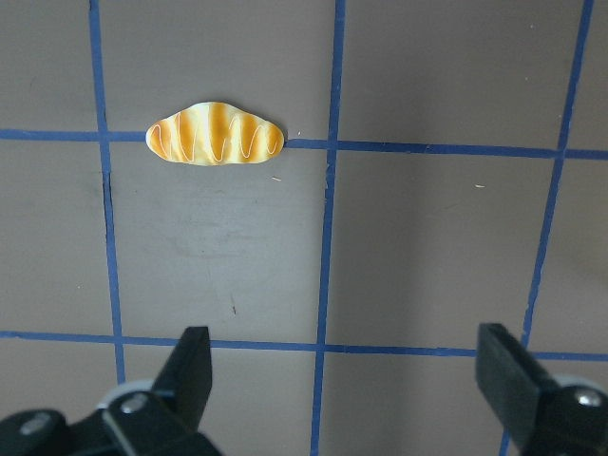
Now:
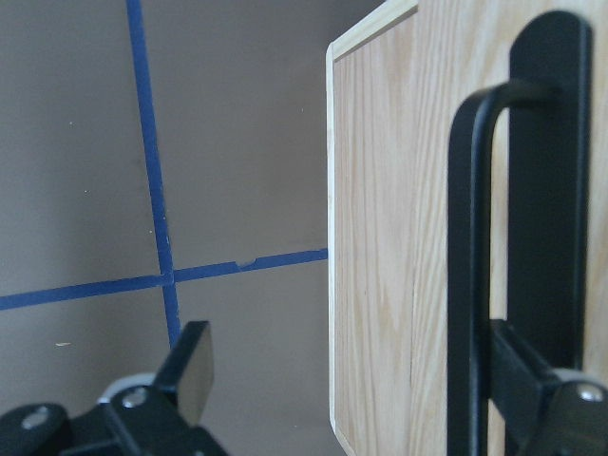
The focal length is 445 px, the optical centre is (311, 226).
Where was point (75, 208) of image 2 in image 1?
[515, 90]
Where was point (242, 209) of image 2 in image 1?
out of view
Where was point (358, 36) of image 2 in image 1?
out of view
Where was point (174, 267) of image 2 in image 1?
[567, 146]
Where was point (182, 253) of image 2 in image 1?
[575, 136]
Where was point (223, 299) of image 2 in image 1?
[593, 178]
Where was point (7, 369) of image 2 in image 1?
[440, 195]
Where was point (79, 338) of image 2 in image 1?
[489, 185]
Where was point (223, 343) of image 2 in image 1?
[582, 212]
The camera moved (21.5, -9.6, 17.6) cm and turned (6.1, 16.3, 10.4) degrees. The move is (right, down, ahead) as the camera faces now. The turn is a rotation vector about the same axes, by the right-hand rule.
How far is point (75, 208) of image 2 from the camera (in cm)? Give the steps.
Same point in image 1: (515, 90)
Lens distortion: small
Without the rotation = (515, 90) rotated by (-6.1, -16.3, -10.4) degrees = (353, 128)
Parallax in x = 353 − 75 = 278 px
Pixels from centre = 353 − 311 = 42 px
Depth = (focal length × move right − pixels from centre × move ahead) / parallax = (445 × 21.5 − 42 × 17.6) / 278 = (9567.5 − 739.2) / 278 = 8828.3 / 278 = 31.8 cm
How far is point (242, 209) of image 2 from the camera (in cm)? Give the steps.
Same point in image 1: out of view, so can't triangulate
Depth ≈ 35.3 cm
